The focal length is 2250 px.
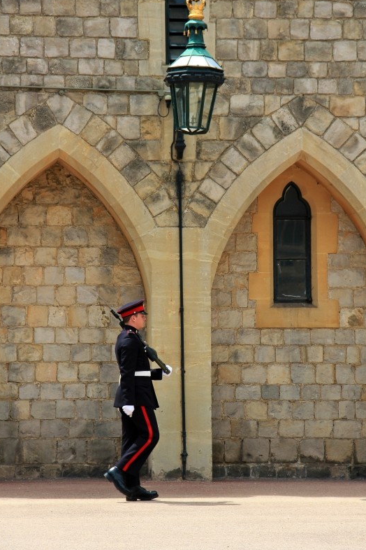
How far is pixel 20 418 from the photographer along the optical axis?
20.7 m

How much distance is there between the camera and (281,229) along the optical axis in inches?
846

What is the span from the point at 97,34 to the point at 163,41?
24.3 inches

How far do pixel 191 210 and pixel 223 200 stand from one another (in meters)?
0.31

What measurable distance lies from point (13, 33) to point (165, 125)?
1.59 metres

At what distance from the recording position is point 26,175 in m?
20.2

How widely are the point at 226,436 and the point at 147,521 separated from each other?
631cm

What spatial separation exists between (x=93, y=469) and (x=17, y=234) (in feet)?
7.48

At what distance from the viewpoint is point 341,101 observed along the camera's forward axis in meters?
20.7

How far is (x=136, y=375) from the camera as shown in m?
17.3

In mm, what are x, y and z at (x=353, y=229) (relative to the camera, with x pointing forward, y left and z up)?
(21463, -1627, 436)

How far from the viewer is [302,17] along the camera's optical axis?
68.1 feet

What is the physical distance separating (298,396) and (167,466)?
1.70 metres

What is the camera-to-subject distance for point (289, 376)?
2111 cm

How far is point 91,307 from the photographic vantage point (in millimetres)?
20894

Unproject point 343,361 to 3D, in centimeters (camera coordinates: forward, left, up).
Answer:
(2120, -151, -81)

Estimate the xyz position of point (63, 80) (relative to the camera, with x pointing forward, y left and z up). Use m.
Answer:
(20.24, 1.07, 1.74)

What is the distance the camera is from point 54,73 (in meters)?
20.2
